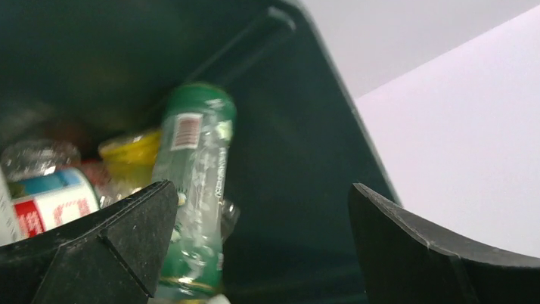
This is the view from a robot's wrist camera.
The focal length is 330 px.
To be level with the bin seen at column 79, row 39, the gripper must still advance 4 inches.
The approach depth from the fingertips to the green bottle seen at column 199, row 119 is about 4 inches.
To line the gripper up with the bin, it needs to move 5 inches left.
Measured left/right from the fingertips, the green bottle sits 2 inches left.
